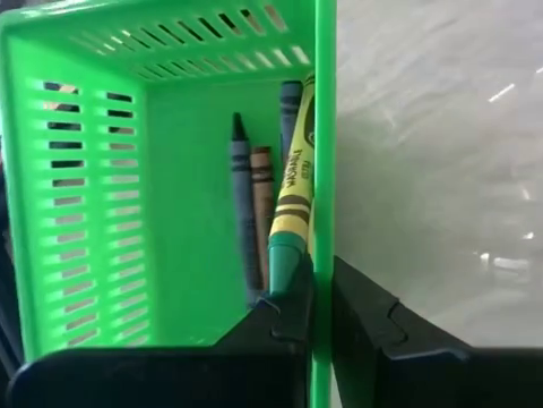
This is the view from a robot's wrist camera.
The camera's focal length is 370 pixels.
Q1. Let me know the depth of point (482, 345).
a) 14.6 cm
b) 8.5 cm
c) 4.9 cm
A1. a)

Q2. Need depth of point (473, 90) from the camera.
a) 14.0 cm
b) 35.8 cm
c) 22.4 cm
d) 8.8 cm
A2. a)

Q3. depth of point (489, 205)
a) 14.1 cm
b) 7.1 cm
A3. a)

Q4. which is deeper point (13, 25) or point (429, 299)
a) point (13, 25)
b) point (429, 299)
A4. b)

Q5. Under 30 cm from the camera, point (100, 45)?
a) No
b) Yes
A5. b)

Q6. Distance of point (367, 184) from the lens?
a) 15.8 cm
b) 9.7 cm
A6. a)

